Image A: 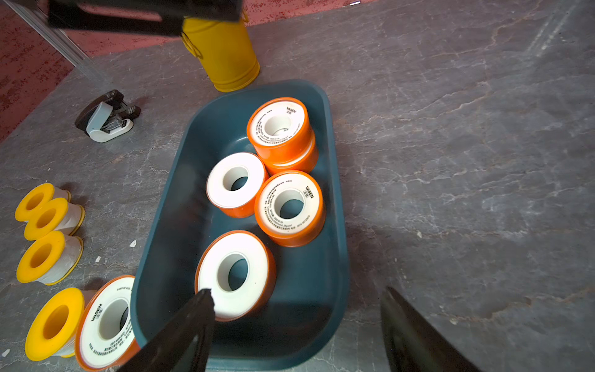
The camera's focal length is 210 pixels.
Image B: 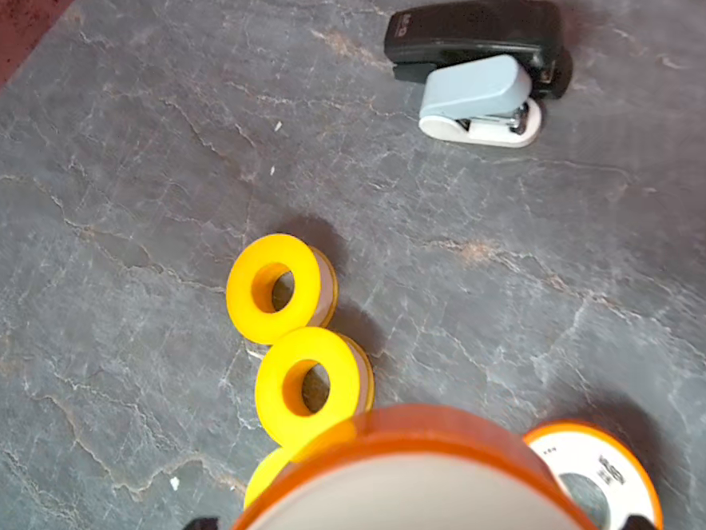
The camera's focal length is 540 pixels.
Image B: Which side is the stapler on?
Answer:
right
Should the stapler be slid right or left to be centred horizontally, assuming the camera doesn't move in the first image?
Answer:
right
